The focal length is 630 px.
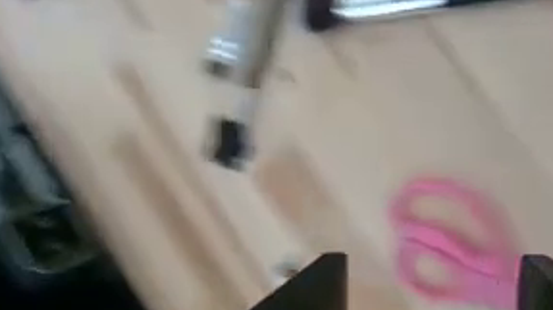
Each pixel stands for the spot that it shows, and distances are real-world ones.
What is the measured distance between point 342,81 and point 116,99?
0.533ft

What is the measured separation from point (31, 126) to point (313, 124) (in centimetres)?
23.9

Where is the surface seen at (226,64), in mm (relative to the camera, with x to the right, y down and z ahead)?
(-24, -46, 331)

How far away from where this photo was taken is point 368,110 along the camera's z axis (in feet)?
0.93

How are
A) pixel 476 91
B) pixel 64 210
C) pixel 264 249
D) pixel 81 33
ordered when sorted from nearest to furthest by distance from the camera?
pixel 476 91, pixel 264 249, pixel 81 33, pixel 64 210

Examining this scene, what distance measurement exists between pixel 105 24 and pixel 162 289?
0.17 meters

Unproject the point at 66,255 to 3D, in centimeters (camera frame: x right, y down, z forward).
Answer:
(-13.0, 6.4, 41.8)

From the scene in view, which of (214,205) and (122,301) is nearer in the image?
(214,205)

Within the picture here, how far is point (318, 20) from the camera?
273mm

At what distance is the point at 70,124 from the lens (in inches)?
16.92

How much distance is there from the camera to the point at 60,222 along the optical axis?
42.5 centimetres

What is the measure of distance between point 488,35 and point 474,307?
0.398 feet

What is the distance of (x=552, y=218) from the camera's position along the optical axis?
240 mm

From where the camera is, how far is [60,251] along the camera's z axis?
0.42 m

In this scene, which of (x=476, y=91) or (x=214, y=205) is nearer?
(x=476, y=91)

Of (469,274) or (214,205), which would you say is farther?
(214,205)

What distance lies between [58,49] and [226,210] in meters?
0.15

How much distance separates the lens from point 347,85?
0.29m

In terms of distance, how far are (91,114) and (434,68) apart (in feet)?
0.78

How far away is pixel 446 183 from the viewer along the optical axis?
26.7cm

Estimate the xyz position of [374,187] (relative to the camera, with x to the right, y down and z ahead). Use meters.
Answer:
(0.047, 0.015, 0.292)

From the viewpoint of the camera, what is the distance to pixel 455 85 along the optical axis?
0.832ft

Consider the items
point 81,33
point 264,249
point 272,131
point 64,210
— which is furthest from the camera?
point 64,210
